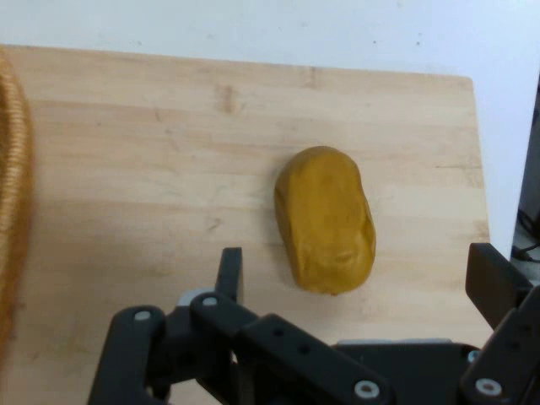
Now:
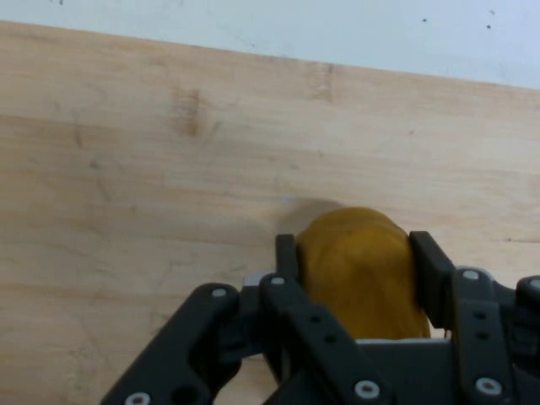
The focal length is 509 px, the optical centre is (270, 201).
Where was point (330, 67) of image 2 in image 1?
[313, 68]
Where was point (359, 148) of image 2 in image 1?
[335, 115]
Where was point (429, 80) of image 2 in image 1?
[378, 73]
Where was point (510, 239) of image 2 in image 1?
[438, 167]
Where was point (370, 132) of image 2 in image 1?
[341, 105]
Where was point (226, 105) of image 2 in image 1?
[248, 93]
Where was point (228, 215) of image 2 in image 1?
[252, 158]
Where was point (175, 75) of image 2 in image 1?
[215, 77]
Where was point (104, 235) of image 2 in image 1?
[176, 172]
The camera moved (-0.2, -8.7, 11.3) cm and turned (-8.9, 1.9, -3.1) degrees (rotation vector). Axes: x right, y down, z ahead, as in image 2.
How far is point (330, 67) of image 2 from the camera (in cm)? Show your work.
Same point in image 1: (313, 68)
Lens distortion: small
With the camera's turn undone = (313, 68) rotated by (8.9, -1.9, 3.1) degrees = (308, -18)
Disparity in y = -18 - 67 = -85 px
Pixels from centre = -18 - 201 = -219 px
Depth = (focal length * move down - pixels from centre * move ahead) / disparity = (509 * (-8.7) - (-219) * 11.3) / (-85) = (-4428.3 - (-2474.7)) / (-85) = -1953.6 / (-85) = 23.0 cm
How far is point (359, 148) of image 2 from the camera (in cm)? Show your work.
Same point in image 1: (335, 115)
Lens distortion: small
With the camera's turn undone = (335, 115) rotated by (8.9, -1.9, 3.1) degrees = (327, 35)
Disparity in y = 35 - 148 = -113 px
Pixels from centre = 35 - 201 = -166 px
Depth = (focal length * move down - pixels from centre * move ahead) / disparity = (509 * (-8.7) - (-166) * 11.3) / (-113) = (-4428.3 - (-1875.8)) / (-113) = -2552.5 / (-113) = 22.6 cm
